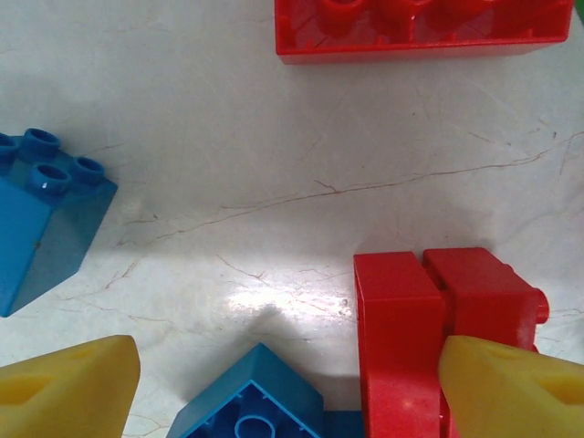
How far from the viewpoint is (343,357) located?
13.0 cm

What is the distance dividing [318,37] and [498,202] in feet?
0.24

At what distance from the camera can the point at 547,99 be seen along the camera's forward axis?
0.330 ft

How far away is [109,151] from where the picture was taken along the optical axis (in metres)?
0.12

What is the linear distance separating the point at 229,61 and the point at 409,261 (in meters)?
0.08

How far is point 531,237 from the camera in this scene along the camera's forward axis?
11.2cm

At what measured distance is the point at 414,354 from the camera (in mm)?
91

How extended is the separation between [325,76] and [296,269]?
0.203ft

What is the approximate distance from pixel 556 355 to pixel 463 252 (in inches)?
2.13

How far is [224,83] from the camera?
0.352 feet

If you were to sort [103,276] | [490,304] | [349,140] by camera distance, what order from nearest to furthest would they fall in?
[490,304] → [349,140] → [103,276]

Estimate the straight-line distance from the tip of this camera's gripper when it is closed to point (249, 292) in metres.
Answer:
0.04

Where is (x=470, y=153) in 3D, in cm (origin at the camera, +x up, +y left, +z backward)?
(2.0, -5.5, -10.6)

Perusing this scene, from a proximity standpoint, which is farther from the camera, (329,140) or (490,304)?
(329,140)

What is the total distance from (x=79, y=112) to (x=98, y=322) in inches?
3.01

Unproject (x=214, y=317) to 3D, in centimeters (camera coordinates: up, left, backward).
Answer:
(-3.5, 2.6, -13.0)

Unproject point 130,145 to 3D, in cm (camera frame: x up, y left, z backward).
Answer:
(2.4, 5.0, -11.5)

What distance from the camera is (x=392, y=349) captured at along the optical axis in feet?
0.30

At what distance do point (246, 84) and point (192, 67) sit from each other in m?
0.02

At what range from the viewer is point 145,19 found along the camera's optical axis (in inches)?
4.10

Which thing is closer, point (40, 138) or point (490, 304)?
point (490, 304)

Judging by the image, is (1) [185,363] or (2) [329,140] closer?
(2) [329,140]

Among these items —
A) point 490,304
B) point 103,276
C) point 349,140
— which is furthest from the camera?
point 103,276

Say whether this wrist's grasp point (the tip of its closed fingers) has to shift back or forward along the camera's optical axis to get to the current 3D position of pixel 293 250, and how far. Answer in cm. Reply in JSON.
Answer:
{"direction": "forward", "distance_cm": 2.7}

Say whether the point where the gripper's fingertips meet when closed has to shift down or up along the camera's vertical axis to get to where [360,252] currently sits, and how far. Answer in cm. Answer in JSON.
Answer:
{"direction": "up", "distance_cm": 2.5}

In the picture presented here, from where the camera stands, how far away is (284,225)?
118mm

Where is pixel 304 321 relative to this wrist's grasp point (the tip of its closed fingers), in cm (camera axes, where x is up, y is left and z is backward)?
(-0.1, -0.5, -3.4)
